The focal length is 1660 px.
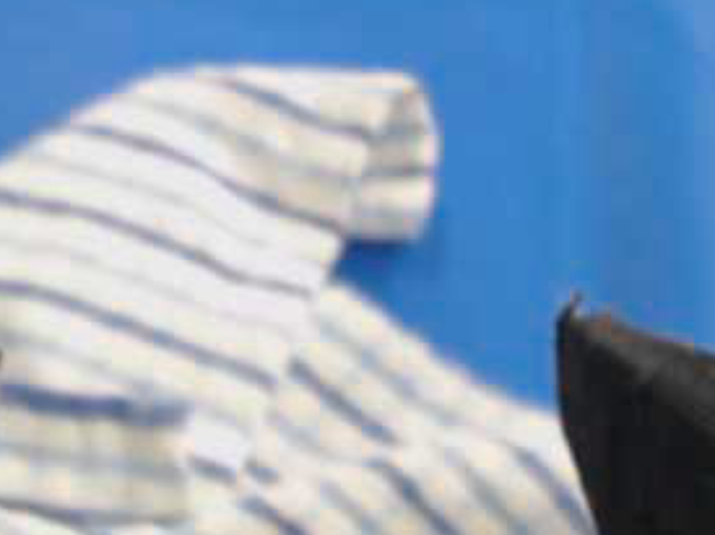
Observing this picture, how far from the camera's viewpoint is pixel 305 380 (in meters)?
0.425

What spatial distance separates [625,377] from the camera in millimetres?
142

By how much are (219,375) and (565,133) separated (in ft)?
0.432

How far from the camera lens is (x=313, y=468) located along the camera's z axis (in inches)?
16.22

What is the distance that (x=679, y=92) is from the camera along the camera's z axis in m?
0.495

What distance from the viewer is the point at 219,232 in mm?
443

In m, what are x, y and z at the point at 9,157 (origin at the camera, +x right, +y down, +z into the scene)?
(-0.097, -0.031, 0.459)

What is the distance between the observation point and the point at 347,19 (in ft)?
1.639

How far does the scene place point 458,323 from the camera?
0.442 m

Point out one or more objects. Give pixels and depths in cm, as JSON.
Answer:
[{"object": "towel", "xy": [227, 510], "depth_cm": 40.2}]

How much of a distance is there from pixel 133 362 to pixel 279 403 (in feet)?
0.126

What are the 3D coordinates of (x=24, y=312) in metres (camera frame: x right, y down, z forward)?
(-0.085, 0.012, 0.421)

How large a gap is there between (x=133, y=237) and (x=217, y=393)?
5.1 centimetres

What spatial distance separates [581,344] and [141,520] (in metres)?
0.259

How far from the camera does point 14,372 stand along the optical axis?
413 millimetres
